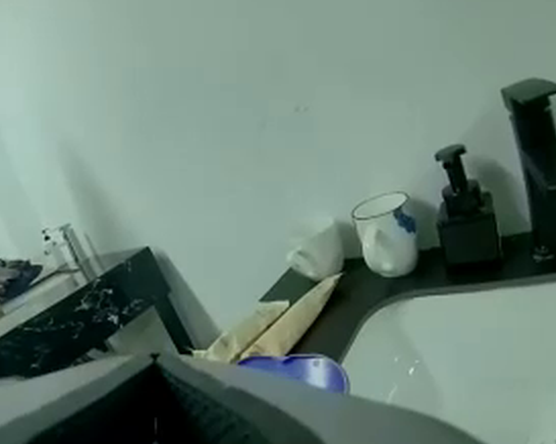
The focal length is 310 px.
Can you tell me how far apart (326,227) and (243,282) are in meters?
0.259

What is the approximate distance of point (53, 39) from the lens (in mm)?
604

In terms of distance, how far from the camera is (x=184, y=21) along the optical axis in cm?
43.9

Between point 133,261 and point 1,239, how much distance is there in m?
1.270

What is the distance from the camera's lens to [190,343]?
0.847 meters

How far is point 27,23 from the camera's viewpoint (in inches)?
24.77

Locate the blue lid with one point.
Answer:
(302, 373)

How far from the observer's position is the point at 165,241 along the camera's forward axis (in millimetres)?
725

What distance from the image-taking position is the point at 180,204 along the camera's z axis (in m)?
0.641

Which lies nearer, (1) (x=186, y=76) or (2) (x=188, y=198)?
(1) (x=186, y=76)

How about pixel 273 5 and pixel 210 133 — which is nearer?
pixel 273 5

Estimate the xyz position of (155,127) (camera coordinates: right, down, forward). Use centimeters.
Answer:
(-24.1, -19.8, 57.9)

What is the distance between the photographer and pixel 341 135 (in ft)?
1.399

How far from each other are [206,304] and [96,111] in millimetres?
575

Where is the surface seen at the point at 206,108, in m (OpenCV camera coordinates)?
(-0.114, -0.197, 0.506)

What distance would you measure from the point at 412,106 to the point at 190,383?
386 mm

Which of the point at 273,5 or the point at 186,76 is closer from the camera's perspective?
the point at 273,5

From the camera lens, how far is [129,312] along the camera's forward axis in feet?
2.252
